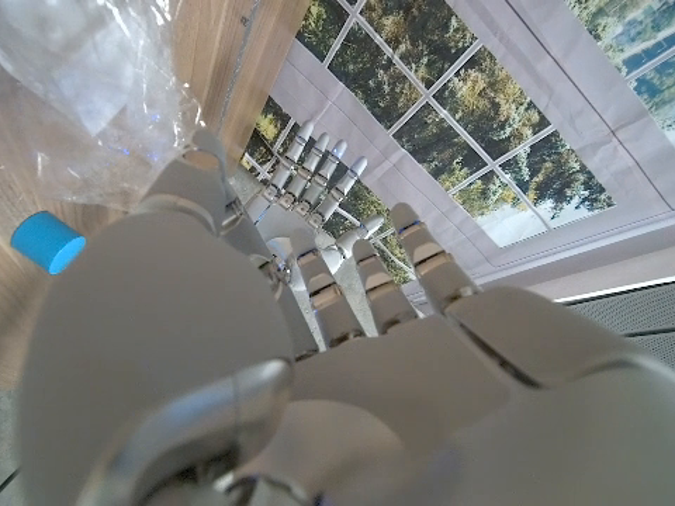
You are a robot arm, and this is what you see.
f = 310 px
What is the true 3D distance from the blue bottle cap near x=49, y=242 to the point at x=566, y=253 in centimetres? Round it. -> Straight line: 93 cm.
the depth at the point at x=573, y=70 in centimetres? Round it. -> Approximately 54 cm.
Could you check if the blue bottle cap near x=49, y=242 is closer to the camera than 19 cm? True or false? -> false
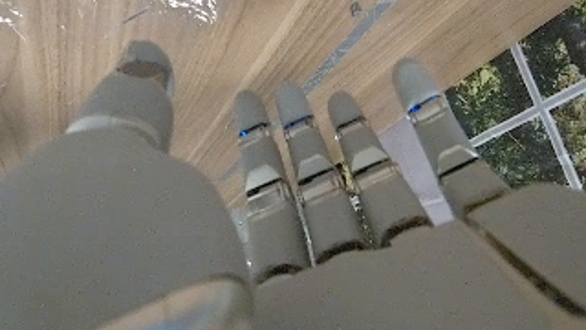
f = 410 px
What is the true 3D distance from the point at x=466, y=83 to the point at x=581, y=131 in centimetres? Round it. -> Straight line: 16 cm.
the depth at the point at x=581, y=131 in centimetres? Round it. -> Approximately 45 cm.
Could you check if the point at x=466, y=83 is closer to the camera than 27 cm? True or false? -> false
